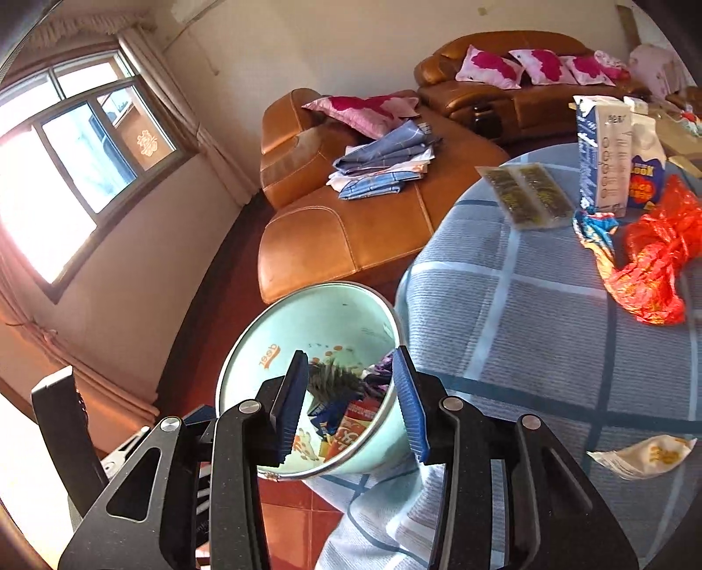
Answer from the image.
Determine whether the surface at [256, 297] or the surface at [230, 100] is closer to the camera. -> surface at [256, 297]
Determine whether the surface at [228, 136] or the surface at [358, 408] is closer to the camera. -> surface at [358, 408]
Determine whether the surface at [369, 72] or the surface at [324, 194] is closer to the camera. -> surface at [324, 194]
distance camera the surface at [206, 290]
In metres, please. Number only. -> 1.77
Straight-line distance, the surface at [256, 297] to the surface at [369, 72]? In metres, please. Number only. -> 2.14
